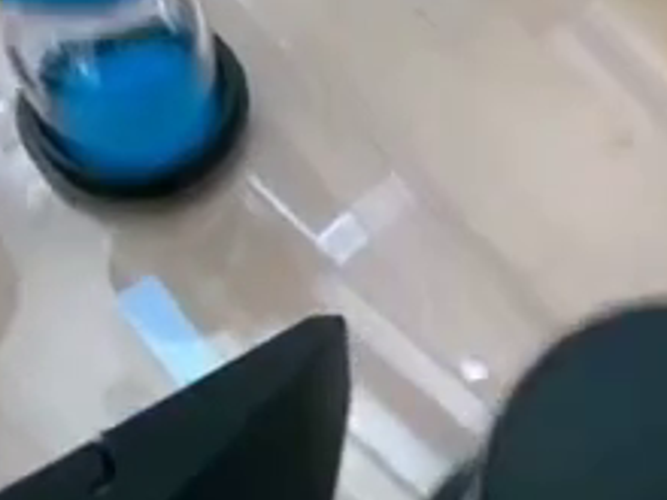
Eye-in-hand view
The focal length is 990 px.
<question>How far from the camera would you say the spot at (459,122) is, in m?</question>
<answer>0.228</answer>
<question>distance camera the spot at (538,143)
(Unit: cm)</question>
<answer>22.6</answer>
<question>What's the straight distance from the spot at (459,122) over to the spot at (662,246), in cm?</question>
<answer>5.5</answer>
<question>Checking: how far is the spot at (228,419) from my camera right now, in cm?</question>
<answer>8.3</answer>
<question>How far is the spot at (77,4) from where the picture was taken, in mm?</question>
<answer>163</answer>
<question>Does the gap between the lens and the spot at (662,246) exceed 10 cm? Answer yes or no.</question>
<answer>yes</answer>
